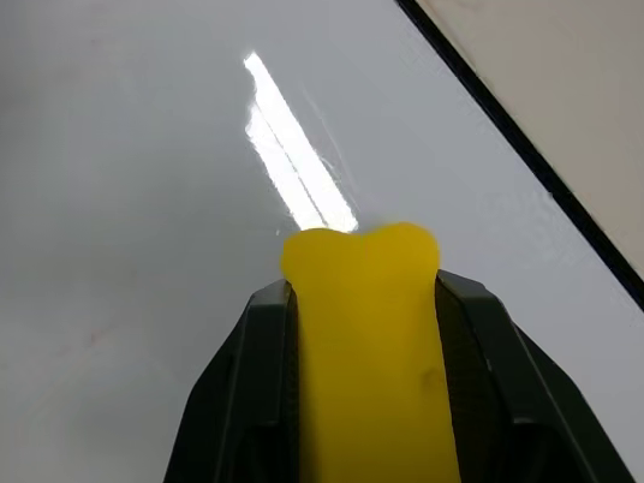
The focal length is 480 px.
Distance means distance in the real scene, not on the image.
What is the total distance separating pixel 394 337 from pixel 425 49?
86 millimetres

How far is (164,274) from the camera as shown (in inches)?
4.59

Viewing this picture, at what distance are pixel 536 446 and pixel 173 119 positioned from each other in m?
0.111

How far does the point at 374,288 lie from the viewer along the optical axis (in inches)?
3.54

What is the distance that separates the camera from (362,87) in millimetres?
129

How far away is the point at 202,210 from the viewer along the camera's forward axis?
12.1 centimetres

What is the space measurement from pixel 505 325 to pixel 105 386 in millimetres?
89

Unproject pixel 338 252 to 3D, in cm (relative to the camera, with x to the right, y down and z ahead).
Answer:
(0.3, 0.2, 9.4)

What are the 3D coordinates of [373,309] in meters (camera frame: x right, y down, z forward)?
(0.009, 0.013, 0.088)

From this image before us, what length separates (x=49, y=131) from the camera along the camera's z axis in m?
0.124

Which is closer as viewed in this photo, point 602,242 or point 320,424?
point 320,424

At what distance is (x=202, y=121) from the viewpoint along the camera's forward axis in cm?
12.6

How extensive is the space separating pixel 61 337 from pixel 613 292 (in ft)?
0.439

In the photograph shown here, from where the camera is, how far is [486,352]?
0.068 meters

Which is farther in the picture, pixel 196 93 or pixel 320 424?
pixel 196 93

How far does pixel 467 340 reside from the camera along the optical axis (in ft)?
0.239
